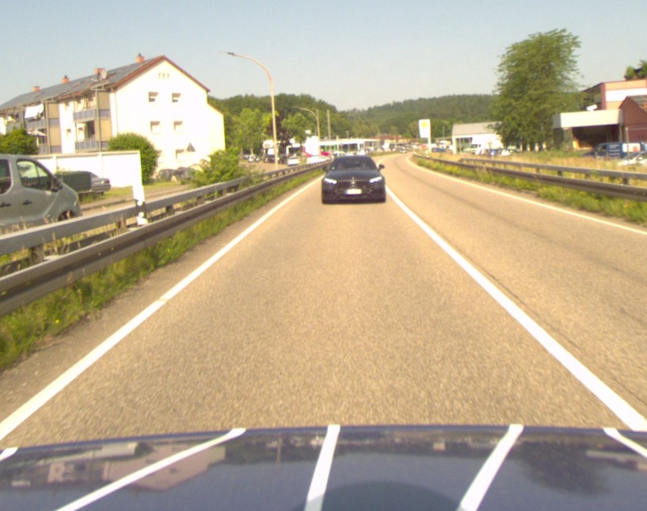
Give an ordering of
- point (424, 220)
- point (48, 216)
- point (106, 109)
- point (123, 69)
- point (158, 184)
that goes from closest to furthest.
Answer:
point (48, 216) < point (424, 220) < point (158, 184) < point (106, 109) < point (123, 69)

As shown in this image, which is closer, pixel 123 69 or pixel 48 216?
pixel 48 216

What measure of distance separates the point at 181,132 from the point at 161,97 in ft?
12.0

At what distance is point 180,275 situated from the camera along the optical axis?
786 cm

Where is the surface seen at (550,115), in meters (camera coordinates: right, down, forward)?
(29.77, -18.27, 67.74)

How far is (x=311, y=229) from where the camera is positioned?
11712 millimetres

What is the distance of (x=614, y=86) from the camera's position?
67097 mm

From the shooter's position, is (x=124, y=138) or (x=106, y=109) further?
(x=106, y=109)

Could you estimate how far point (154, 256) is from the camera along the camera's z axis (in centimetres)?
812

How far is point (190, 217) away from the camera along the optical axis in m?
10.8

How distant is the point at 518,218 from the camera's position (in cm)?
1226

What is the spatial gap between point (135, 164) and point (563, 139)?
43.5 meters

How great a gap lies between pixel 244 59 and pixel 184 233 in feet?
59.7

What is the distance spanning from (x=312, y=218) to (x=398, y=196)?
5.86 m

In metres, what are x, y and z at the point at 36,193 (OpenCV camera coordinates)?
(-5.58, -1.24, 10.55)

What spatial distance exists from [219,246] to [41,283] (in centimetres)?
540

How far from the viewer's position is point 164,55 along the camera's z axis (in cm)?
4682

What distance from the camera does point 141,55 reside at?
49.6 meters

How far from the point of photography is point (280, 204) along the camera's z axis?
17.3 metres

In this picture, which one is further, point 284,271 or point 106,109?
point 106,109

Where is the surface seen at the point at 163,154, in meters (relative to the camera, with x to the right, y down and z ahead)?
(-14.50, -9.27, 48.38)

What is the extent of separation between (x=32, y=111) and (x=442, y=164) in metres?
40.6

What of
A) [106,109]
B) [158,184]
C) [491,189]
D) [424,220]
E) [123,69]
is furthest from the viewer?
[123,69]
